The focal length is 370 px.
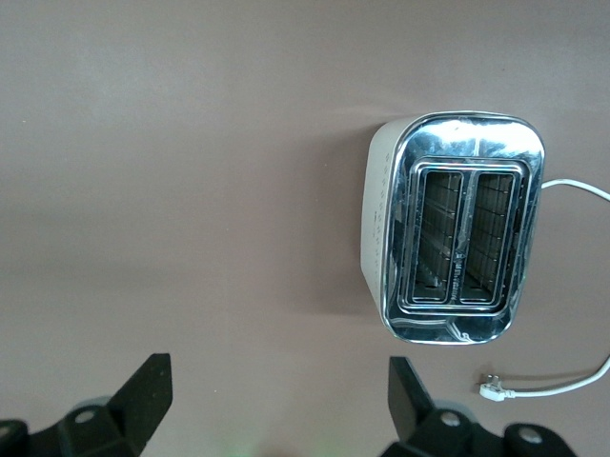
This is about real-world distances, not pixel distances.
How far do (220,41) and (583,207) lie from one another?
580 millimetres

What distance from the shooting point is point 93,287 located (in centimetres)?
57.4

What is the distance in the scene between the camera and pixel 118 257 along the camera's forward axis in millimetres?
564

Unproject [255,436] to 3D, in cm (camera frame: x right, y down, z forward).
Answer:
(-9.2, 36.7, 65.0)

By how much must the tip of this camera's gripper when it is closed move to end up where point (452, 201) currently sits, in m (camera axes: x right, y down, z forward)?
(0.162, -0.090, 0.221)

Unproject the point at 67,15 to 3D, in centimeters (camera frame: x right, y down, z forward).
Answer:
(-31.8, -28.4, 48.4)

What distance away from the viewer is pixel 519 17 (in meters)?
0.490

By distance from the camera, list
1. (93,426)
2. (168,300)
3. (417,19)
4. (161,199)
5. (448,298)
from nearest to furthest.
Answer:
(93,426), (448,298), (417,19), (161,199), (168,300)

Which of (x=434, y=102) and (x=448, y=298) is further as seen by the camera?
(x=434, y=102)

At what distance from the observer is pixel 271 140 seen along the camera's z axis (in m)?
0.525

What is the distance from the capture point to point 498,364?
61.7 cm

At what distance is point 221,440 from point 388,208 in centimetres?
53.6

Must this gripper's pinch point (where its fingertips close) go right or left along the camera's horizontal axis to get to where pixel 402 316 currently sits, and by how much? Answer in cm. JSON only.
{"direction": "right", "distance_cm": 11.4}

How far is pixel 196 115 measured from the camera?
51.6 centimetres

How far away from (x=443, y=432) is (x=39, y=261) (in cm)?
64.5

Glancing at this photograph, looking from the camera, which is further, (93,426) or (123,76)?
(123,76)

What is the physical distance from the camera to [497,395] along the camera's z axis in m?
0.612

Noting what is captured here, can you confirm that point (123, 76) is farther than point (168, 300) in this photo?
No

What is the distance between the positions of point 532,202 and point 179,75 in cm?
46.1

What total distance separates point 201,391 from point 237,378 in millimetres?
68

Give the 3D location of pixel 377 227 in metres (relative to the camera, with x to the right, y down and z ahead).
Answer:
(0.079, -0.003, 0.417)

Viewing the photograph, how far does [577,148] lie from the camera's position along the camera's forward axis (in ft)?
1.740

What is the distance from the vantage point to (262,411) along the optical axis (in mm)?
637

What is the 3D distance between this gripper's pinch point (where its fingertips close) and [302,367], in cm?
48.3

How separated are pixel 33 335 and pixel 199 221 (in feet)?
1.110

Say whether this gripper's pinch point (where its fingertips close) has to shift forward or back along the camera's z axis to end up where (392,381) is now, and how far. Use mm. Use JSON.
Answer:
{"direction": "back", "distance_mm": 23}

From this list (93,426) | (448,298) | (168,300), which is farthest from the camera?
(168,300)
